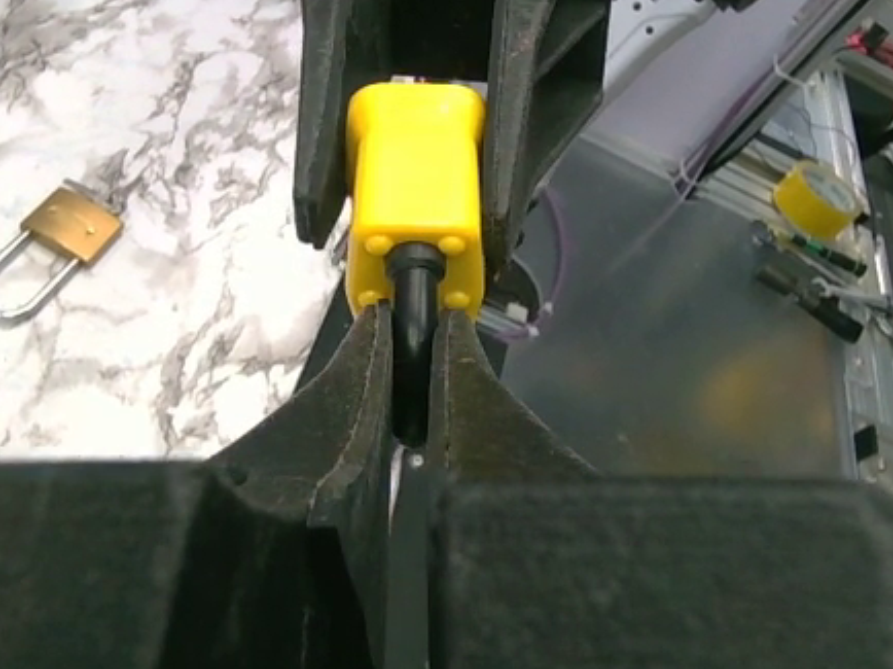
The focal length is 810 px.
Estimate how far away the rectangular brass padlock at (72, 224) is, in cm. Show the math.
Physical span ≈ 5.6 cm
Endpoints: (44, 203), (103, 248)
Span in pixels = √((103 - 44)² + (248 - 203)²) = 74 px
Depth = focal length × physical span / span in pixels = 810 × 5.6 / 74 = 61.3 cm
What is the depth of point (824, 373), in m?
0.848
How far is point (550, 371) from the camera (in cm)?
71.1
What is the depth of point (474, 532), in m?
0.033
